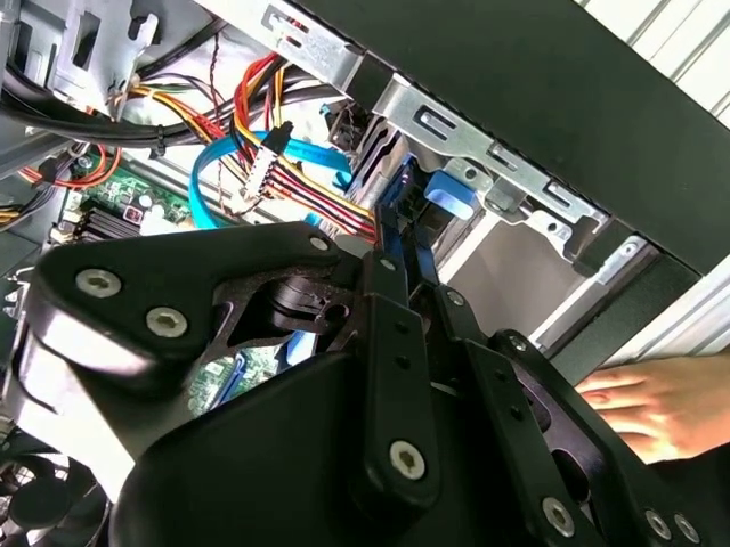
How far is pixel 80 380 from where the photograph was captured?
0.068 m

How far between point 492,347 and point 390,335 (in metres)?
0.041

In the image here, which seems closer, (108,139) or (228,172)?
(108,139)

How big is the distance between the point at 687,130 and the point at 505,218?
0.182ft

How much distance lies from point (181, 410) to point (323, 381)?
2.4 cm

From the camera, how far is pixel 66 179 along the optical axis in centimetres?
27.5

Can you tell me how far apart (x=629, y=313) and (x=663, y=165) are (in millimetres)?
52

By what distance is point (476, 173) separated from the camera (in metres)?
0.145

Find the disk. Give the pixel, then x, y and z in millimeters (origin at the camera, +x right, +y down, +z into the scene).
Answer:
(396, 182), at (11, -31, 156)

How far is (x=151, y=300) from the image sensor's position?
0.073 meters

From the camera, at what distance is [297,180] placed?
0.151 metres

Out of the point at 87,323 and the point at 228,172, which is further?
the point at 228,172

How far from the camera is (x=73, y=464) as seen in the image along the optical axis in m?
0.341

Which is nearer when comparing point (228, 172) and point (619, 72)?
point (619, 72)

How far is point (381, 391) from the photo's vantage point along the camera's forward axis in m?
0.075

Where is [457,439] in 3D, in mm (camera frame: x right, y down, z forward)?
(18, 31, 84)

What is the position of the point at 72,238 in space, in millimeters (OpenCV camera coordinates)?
(-193, -22, 296)

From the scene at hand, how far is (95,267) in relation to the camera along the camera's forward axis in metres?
0.074
